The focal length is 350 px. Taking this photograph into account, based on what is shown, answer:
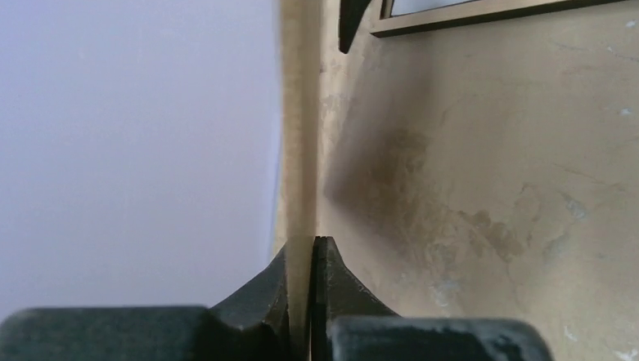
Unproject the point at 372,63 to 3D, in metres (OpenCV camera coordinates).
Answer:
(0.073, -0.161, 0.483)

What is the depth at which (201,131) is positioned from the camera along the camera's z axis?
570 mm

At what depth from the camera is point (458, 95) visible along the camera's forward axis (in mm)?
383

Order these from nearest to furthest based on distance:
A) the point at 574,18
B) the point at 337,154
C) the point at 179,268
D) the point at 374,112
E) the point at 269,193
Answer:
the point at 574,18 → the point at 374,112 → the point at 337,154 → the point at 179,268 → the point at 269,193

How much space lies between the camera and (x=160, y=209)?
546 millimetres

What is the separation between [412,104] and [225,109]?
1.034ft

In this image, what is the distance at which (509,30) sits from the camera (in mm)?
346

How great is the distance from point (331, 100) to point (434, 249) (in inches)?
10.80

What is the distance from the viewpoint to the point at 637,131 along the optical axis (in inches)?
10.47

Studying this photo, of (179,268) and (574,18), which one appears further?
(179,268)

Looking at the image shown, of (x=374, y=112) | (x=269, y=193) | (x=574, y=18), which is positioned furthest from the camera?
(x=269, y=193)

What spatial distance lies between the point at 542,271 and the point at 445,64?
24.1 cm

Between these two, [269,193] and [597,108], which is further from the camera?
[269,193]

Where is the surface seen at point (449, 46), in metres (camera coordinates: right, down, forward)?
(0.148, -0.153, 0.396)

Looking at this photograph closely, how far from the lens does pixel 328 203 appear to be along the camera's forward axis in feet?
1.751

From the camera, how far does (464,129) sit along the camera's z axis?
0.376 metres

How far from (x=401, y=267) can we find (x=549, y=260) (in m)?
0.165

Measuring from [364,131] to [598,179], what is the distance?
0.275 m

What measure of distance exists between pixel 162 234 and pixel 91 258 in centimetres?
9.7

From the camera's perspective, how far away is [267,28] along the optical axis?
2.026 feet

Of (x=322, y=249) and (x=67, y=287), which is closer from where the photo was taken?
(x=322, y=249)

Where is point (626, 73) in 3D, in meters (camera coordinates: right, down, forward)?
(0.247, -0.087, 0.274)

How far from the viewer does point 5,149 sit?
1.406 feet
